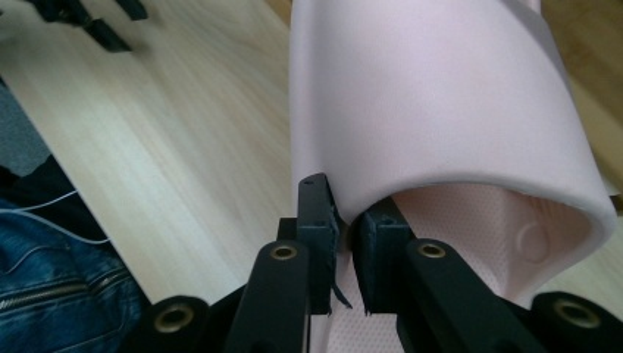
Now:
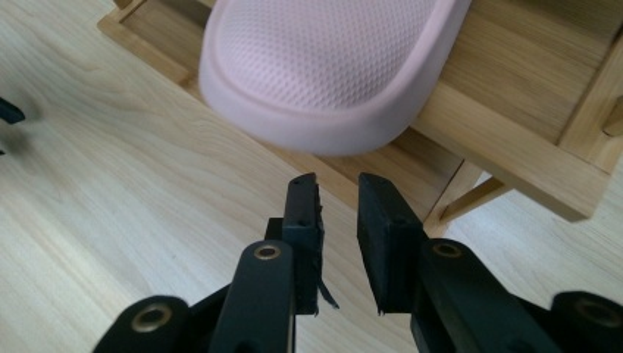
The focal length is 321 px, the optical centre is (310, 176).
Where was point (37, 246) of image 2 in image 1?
[144, 150]
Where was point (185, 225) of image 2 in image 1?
[279, 166]
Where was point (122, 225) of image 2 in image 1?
[222, 151]
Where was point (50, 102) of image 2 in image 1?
[166, 15]
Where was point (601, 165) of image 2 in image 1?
out of view
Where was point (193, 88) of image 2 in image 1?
hidden
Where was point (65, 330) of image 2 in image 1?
[163, 228]
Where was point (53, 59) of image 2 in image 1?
out of view
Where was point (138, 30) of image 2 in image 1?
out of view
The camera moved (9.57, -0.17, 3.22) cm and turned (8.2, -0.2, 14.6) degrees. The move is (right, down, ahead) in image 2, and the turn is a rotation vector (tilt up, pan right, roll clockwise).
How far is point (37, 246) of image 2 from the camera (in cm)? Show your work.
In image 1: (144, 150)
Lens distortion: small
Without the rotation = (144, 150) rotated by (-8.2, 0.2, -14.6) degrees = (149, 238)
Parallax in x = 149 - 37 = 112 px
Pixels from centre = 149 - 310 = -161 px
Depth = (focal length × move right - pixels from centre × move ahead) / parallax = (321 × 9.57 - (-161) × 3.22) / 112 = (3071.97 - (-518.42)) / 112 = 3590.39 / 112 = 32.1 cm
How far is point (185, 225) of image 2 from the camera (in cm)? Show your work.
In image 1: (279, 166)
Lens distortion: small
Without the rotation = (279, 166) rotated by (-8.2, 0.2, -14.6) degrees = (284, 220)
Parallax in x = 284 - 185 = 99 px
Pixels from centre = 284 - 310 = -26 px
Depth = (focal length × move right - pixels from centre × move ahead) / parallax = (321 × 9.57 - (-26) × 3.22) / 99 = (3071.97 - (-83.72)) / 99 = 3155.69 / 99 = 31.9 cm
